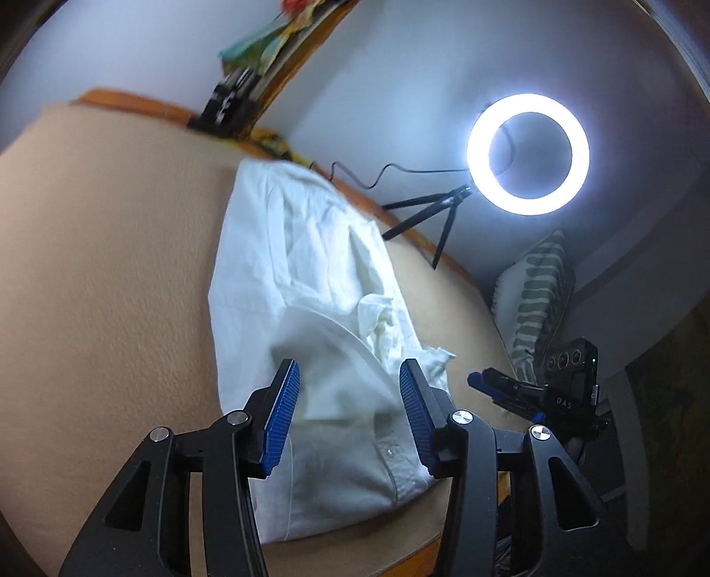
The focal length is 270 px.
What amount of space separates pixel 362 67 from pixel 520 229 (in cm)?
68.9

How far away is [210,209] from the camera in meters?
0.247

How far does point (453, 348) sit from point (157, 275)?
0.449 m

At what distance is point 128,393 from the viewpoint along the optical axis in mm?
119

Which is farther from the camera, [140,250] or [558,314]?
[558,314]

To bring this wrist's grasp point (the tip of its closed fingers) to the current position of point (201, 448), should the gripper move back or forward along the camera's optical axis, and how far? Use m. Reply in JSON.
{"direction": "back", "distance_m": 0.065}

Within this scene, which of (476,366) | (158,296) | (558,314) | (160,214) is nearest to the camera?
(158,296)

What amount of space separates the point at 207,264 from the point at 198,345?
77 mm

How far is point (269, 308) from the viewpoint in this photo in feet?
0.701

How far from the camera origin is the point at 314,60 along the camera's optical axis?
0.309 metres

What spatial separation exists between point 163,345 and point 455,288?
2.101 ft

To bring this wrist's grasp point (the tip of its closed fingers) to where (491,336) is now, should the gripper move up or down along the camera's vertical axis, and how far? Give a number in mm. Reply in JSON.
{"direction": "down", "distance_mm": 83}

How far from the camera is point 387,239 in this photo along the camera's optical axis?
49.6 centimetres

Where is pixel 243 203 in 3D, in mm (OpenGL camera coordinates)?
(-114, 98, -268)

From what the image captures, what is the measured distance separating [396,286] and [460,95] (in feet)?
1.267

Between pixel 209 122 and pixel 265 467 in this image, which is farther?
pixel 209 122

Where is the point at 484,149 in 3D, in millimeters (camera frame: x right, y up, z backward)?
(235, 252, -386)

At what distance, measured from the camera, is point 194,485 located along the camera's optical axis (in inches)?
4.50

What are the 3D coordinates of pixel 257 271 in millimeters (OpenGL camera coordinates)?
(-82, 20, -235)

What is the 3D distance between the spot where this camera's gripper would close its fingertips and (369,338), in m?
0.138

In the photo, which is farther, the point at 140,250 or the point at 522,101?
the point at 522,101

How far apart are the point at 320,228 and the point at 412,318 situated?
18.7cm

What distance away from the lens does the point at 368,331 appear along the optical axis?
0.271 m

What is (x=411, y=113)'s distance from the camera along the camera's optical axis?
415 mm

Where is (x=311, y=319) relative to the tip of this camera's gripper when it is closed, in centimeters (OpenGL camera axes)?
(-2.6, 1.7, -6.1)

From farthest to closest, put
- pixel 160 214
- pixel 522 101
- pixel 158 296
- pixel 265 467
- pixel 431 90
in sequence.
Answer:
pixel 431 90
pixel 522 101
pixel 160 214
pixel 158 296
pixel 265 467

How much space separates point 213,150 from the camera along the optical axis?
0.987 ft
